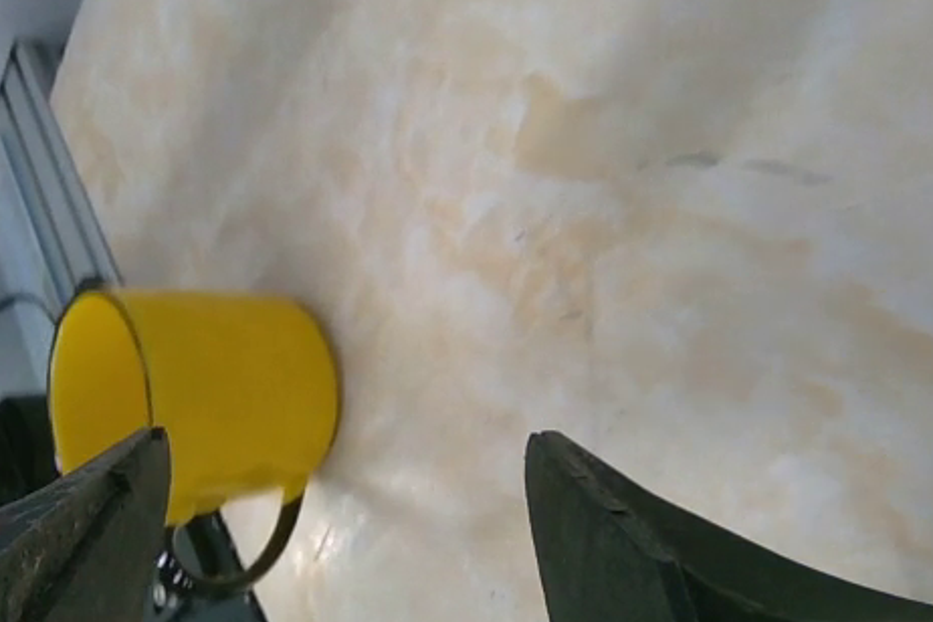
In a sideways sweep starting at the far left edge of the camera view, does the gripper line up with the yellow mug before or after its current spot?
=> before
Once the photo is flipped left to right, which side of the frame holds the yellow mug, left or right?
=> right
